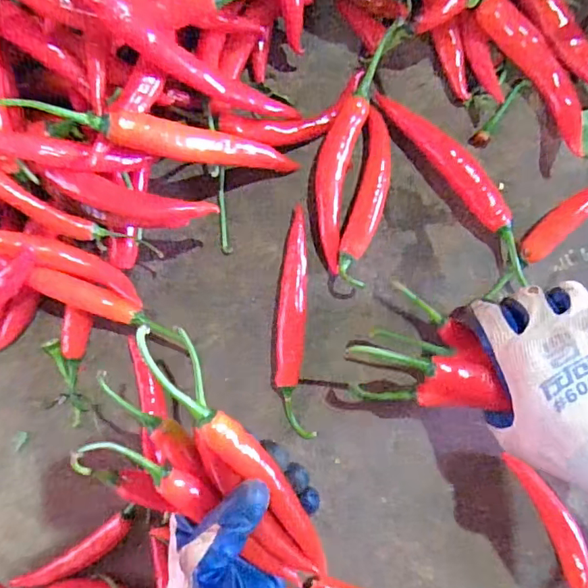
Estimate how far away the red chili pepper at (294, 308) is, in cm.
37.3
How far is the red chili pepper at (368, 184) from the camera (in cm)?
36.2
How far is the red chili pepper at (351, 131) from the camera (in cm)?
35.6
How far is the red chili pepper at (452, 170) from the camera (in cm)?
35.5
